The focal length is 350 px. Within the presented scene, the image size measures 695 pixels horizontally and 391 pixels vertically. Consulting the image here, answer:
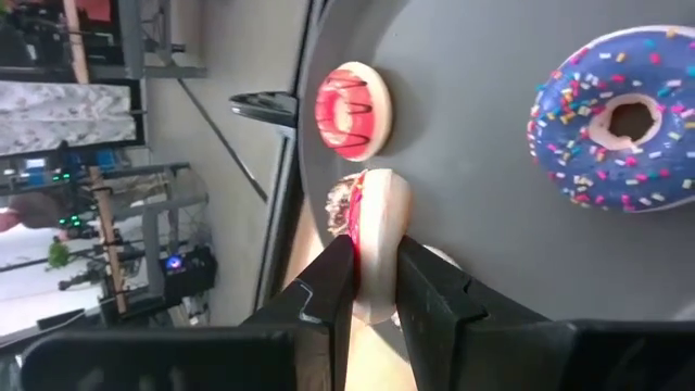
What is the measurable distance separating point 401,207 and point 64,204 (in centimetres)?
405.3

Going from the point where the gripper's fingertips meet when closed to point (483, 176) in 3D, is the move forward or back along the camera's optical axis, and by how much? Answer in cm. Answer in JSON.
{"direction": "forward", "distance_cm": 3.3}

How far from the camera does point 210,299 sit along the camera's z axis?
13.586 ft

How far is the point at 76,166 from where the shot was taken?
343.8 centimetres

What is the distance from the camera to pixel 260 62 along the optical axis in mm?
2101

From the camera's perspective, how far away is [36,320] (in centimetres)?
346.5

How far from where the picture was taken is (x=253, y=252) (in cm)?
276.7

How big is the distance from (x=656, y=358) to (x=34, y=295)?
15.340 ft

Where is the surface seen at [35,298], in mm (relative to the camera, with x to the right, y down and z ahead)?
(-3039, 1024, 3425)

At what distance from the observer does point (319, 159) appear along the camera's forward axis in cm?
21.6

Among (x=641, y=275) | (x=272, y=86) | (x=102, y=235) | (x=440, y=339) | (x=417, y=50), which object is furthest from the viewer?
(x=102, y=235)

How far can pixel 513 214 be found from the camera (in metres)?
0.135

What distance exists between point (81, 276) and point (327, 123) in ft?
13.941

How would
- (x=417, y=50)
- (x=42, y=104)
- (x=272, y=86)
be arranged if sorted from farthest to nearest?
1. (x=42, y=104)
2. (x=272, y=86)
3. (x=417, y=50)

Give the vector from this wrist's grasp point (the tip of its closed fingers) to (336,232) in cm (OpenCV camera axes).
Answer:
(-1.6, 0.5, 10.0)

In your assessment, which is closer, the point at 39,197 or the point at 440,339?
the point at 440,339

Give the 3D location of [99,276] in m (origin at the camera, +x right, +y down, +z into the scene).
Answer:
(-2.473, 0.831, 3.515)

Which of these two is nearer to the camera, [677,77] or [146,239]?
[677,77]

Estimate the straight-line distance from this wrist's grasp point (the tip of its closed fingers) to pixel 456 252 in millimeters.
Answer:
64

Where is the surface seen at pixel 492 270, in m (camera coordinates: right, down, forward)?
(0.061, 0.032, 0.146)

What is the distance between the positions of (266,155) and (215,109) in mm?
887

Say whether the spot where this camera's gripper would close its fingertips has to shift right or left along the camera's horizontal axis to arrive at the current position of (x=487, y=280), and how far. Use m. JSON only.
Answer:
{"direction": "right", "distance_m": 0.049}

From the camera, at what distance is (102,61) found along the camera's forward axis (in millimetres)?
2510

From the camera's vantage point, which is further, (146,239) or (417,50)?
(146,239)

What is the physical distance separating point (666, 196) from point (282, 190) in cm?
21.0

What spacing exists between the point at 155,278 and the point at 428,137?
3.829 meters

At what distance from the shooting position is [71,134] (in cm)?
477.8
